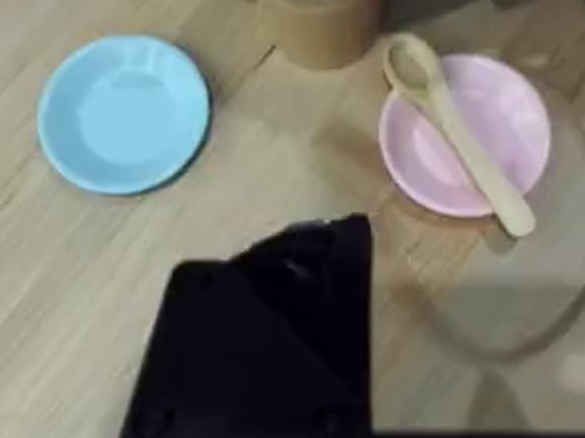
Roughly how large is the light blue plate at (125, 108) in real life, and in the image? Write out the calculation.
True size ≈ 7.9 cm
Opposite edges: (38, 114), (209, 114)
Apparent size = 209 − 38 = 171 px
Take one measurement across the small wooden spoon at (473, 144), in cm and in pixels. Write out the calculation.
True size ≈ 10.8 cm
Opposite edges: (390, 39), (535, 223)
Apparent size = √((535 − 390)² + (223 − 39)²) = 234 px
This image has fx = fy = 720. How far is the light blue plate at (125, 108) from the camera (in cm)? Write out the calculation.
Distance from the camera = focal length × true size / apparent size = 720 × 7.9 / 171 = 33.3 cm
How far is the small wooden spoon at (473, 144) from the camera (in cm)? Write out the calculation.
Distance from the camera = focal length × true size / apparent size = 720 × 10.8 / 234 = 33.2 cm
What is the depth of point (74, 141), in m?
0.34
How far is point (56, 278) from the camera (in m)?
0.33
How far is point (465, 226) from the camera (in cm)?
33.4
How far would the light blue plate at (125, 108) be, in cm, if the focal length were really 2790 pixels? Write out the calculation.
Distance from the camera = focal length × true size / apparent size = 2790 × 7.9 / 171 = 128.9 cm
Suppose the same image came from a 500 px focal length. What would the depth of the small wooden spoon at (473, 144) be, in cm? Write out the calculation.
Distance from the camera = focal length × true size / apparent size = 500 × 10.8 / 234 = 23.1 cm
